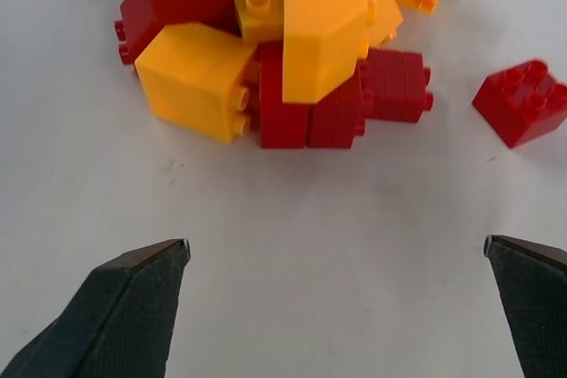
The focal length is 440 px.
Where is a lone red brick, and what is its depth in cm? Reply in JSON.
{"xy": [525, 101], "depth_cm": 18.7}
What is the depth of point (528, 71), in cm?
19.8
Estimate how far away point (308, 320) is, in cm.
15.1
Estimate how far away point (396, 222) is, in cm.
17.4
